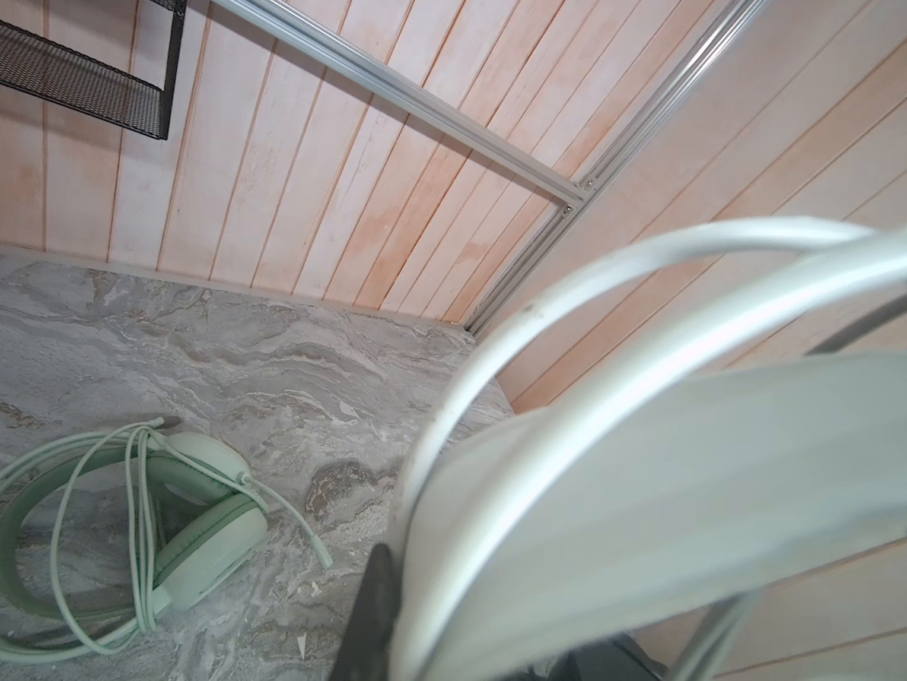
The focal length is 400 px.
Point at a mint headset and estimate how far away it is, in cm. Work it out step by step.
Position in the image: (188, 477)
Edges: (78, 434), (155, 627)
Apparent span = √((155 − 78)² + (627 − 434)²) = 208 px
Real span ≈ 19.8 cm
Distance from the camera = focal length × real span ÷ apparent span = 400 × 19.8 ÷ 208 = 38.1 cm
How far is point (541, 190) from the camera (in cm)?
82.1
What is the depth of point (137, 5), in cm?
43.1
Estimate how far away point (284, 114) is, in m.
0.56
